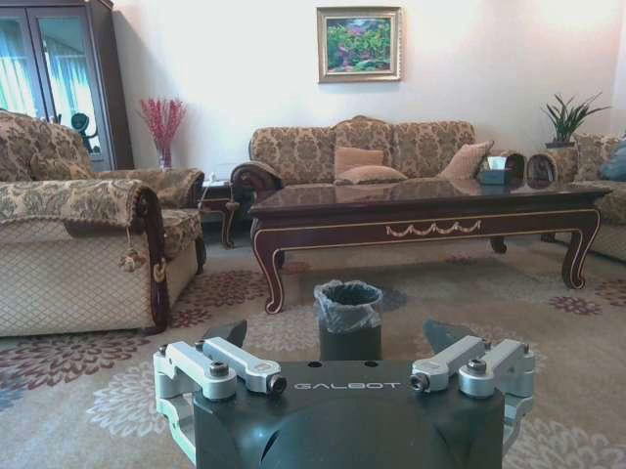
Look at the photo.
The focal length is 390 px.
distance from camera to the point at column 517, row 315 (centimetres): 169
depth offset the point at column 608, row 73 relative to the point at column 51, row 449 (centimetres): 283
farther of the point at column 606, row 340 and the point at column 560, row 49: point at column 560, row 49
nearest pick (the point at column 73, row 325, the point at column 140, row 154): point at column 73, row 325
3D distance between the point at column 608, row 73 and the point at column 51, row 449 (centimetres): 515
